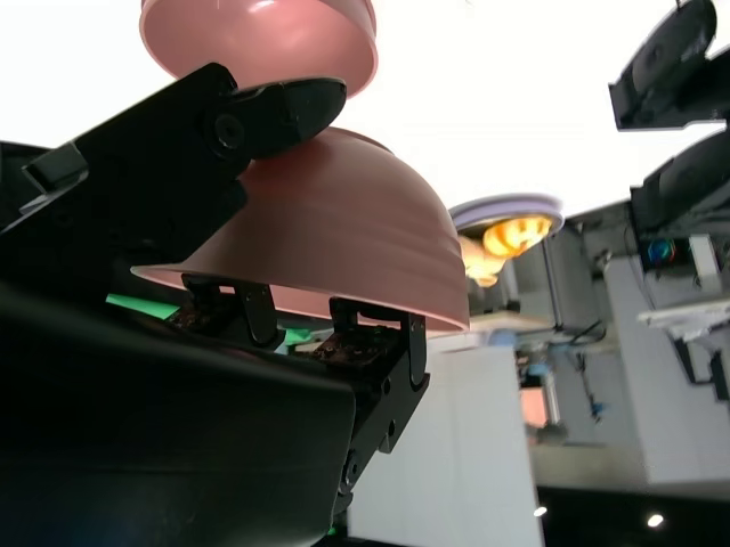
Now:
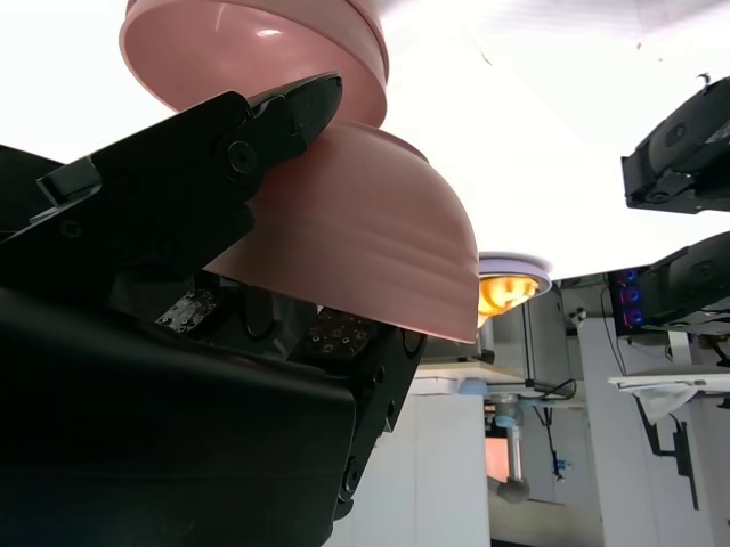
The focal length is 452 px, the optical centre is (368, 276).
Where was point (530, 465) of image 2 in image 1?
[567, 410]
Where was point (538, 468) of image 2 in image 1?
[575, 413]
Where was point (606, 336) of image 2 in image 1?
[632, 274]
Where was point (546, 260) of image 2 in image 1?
[556, 197]
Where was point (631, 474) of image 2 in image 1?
[669, 408]
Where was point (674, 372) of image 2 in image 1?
[704, 301]
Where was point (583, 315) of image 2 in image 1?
[608, 256]
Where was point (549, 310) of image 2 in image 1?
[572, 255]
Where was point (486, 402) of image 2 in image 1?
[518, 354]
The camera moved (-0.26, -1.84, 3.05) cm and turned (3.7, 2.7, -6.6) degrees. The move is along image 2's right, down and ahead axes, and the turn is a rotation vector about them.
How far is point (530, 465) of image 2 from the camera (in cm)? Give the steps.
Same point in image 1: (567, 410)
Lens distortion: small
Corrected for the turn = (567, 410) rotated by (-3.7, -2.7, 6.6) degrees = (528, 461)
Disparity in y = 461 - 465 = -4 px, too small to triangulate
Depth by eye: about 355.5 cm
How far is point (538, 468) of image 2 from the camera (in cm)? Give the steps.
Same point in image 1: (575, 413)
Lens distortion: small
Corrected for the turn = (575, 413) rotated by (-3.7, -2.7, 6.6) degrees = (536, 464)
Disparity in y = 464 - 468 = -4 px, too small to triangulate
Depth by eye: about 352.5 cm
